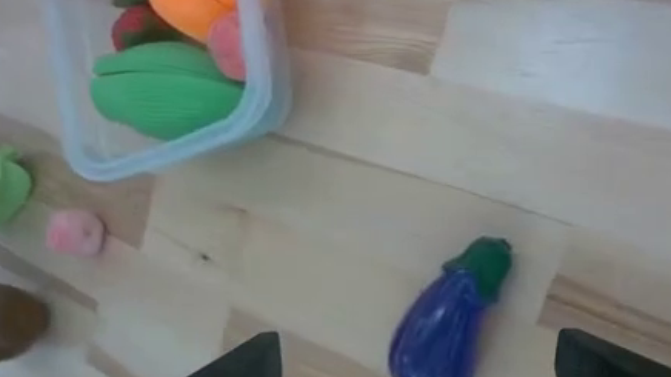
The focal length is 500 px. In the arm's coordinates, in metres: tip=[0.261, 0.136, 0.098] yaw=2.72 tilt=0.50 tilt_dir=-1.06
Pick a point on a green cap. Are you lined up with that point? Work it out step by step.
Green cap: pixel (485, 259)
Where the gripper would land: (499, 295)
Gap right in the picture ≈ -0.006 m
Gap up in the picture ≈ 0.015 m
Picture right, in the arm's axes = (cos(yaw), sin(yaw)) = (cos(2.72), sin(2.72)) = (-0.912, 0.409)
Picture up, in the arm's axes = (-sin(yaw), cos(yaw)) = (-0.409, -0.912)
Move = gap right · picture right + gap up · picture up = -0.006 · (-0.912, 0.409) + 0.015 · (-0.409, -0.912) = (-0.001, -0.016) m
Target = tip + move = (0.261, 0.136) + (-0.001, -0.016) = (0.260, 0.120) m
Distance to move = √((-0.001)² + (-0.016)²) = 0.016 m
Lined up (within 0.02 m)? 0.016 < 0.02, so yes
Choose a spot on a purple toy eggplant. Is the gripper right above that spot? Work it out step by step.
Purple toy eggplant: pixel (434, 342)
Where the gripper would land: (499, 295)
Gap right in the picture ≈ -0.024 m
Gap up in the picture ≈ -0.018 m
Picture right, in the arm's axes = (cos(yaw), sin(yaw)) = (cos(2.72), sin(2.72)) = (-0.912, 0.409)
Picture up, in the arm's axes = (-sin(yaw), cos(yaw)) = (-0.409, -0.912)
Move = gap right · picture right + gap up · picture up = -0.024 · (-0.912, 0.409) + (-0.018) · (-0.409, -0.912) = (0.029, 0.007) m
Target = tip + move = (0.261, 0.136) + (0.029, 0.007) = (0.290, 0.143) m
Distance to move = √(0.029² + 0.007²) = 0.030 m
Lined up (within 0.02 m)? 0.030 ≥ 0.02, so no
